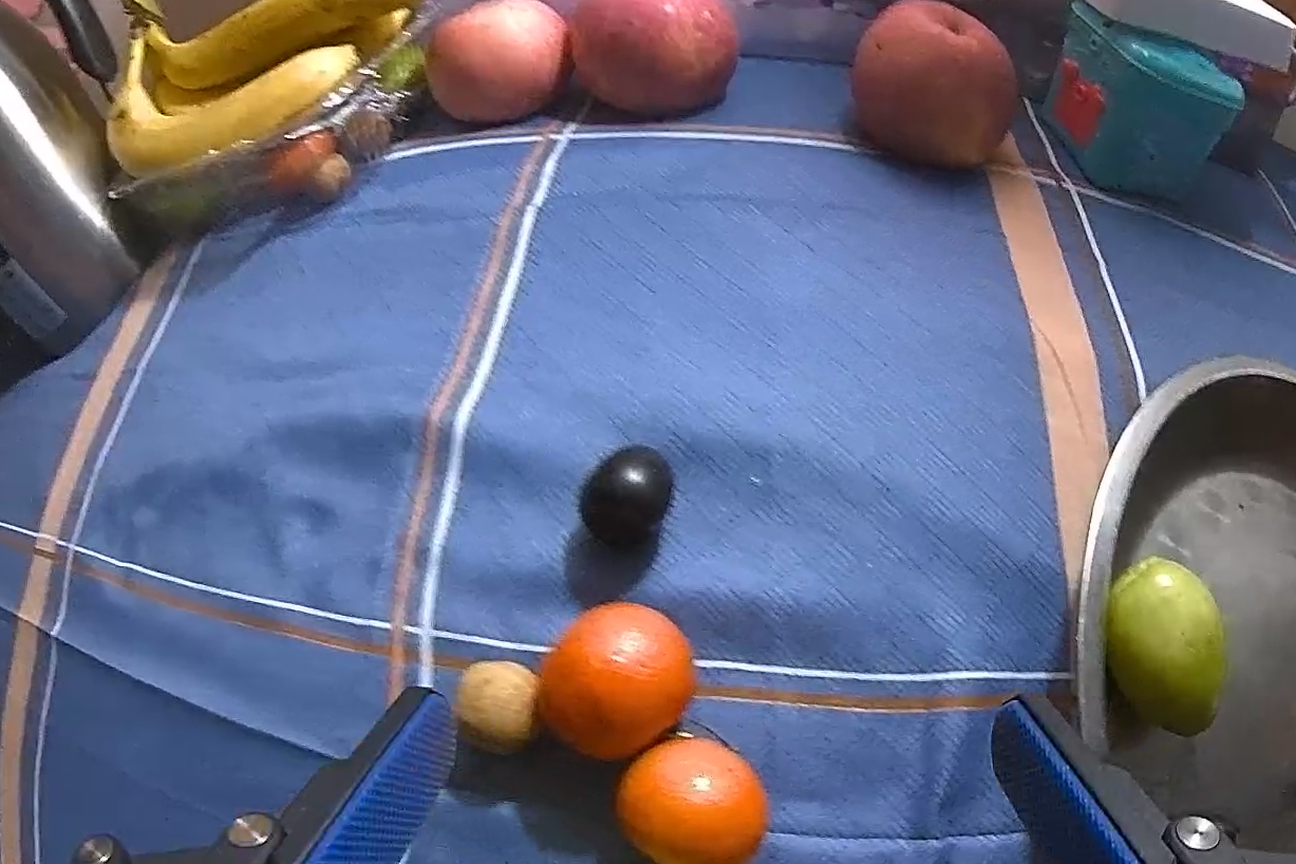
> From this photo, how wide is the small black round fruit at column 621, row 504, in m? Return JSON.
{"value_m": 0.022}
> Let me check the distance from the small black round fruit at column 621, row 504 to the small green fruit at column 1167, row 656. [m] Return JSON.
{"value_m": 0.149}
